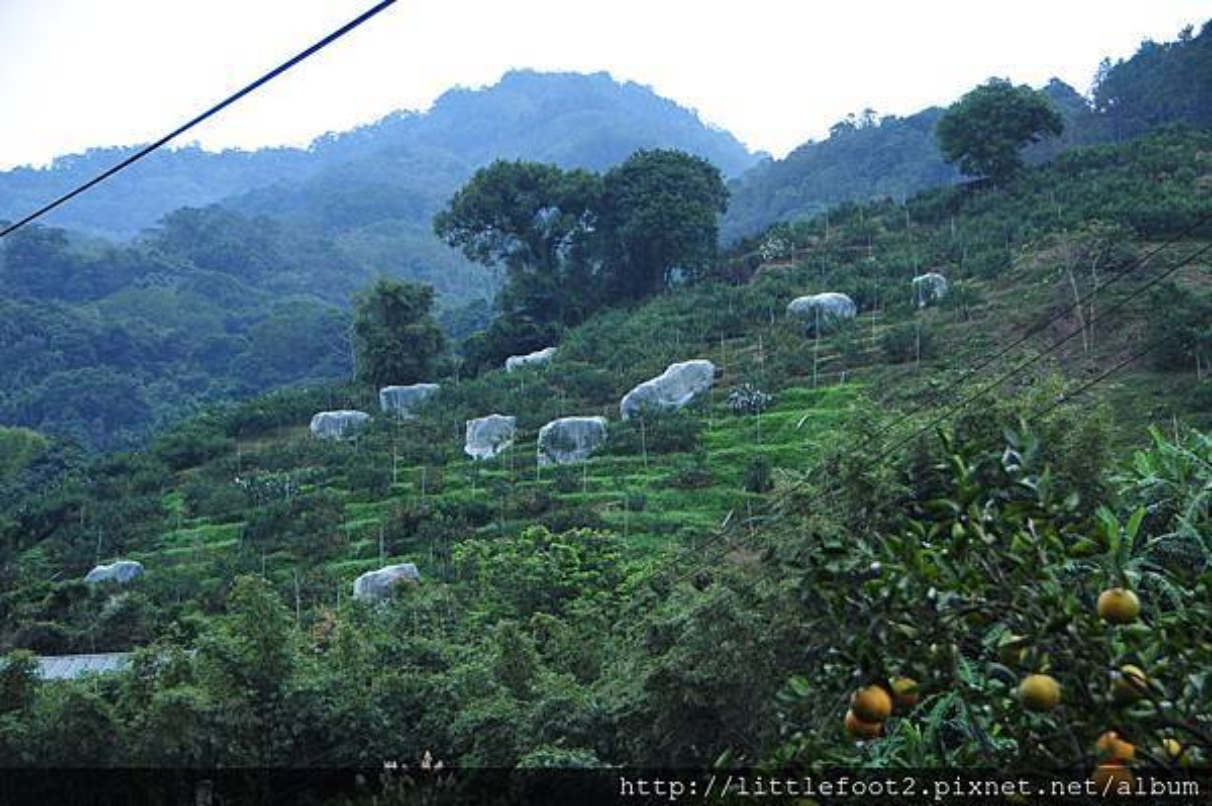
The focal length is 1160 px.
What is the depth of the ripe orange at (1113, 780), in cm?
156.2
